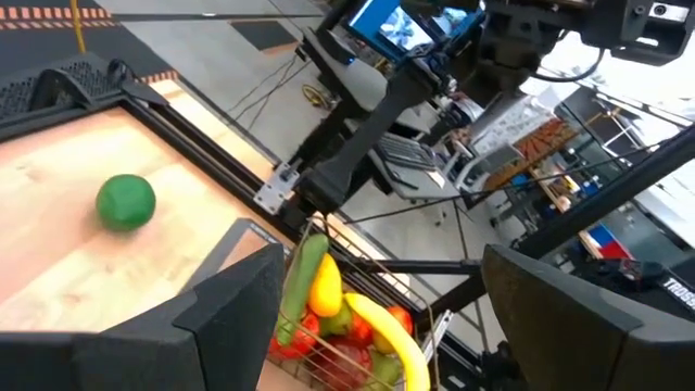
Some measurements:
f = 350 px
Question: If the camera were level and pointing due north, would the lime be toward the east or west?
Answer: west

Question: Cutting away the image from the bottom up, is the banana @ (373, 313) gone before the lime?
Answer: yes

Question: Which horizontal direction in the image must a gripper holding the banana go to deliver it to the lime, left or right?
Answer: left

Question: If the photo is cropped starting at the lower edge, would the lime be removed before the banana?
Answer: no

